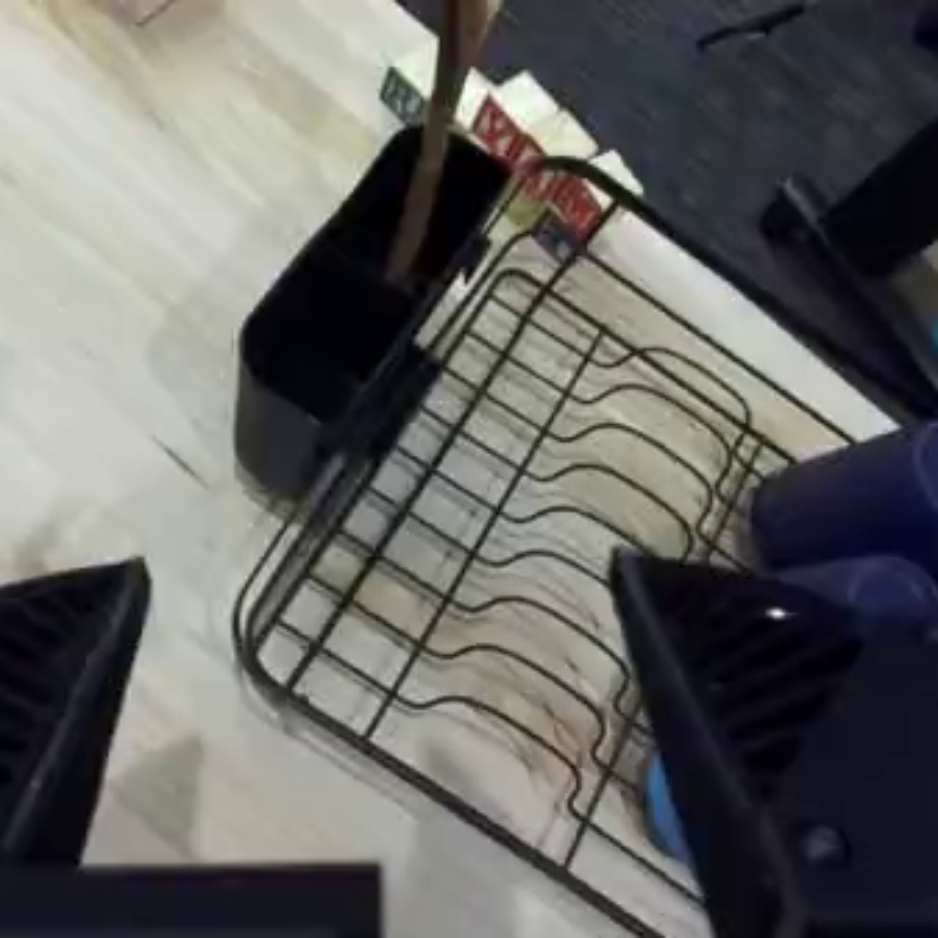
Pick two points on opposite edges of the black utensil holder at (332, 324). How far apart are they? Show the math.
Actual size ≈ 17.5 cm
Edges: (249, 472), (484, 154)
Size in pixels = sqrt((484 - 249)^2 + (472 - 154)^2) = 395 px
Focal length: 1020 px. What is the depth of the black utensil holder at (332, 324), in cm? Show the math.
Distance = focal length * actual size / size in pixels = 1020 * 17.5 / 395 = 45.2 cm
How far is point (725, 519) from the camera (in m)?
0.563
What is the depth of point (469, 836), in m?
0.475
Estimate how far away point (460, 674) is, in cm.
49.9
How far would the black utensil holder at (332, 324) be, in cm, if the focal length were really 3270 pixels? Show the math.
Distance = focal length * actual size / size in pixels = 3270 * 17.5 / 395 = 144.9 cm
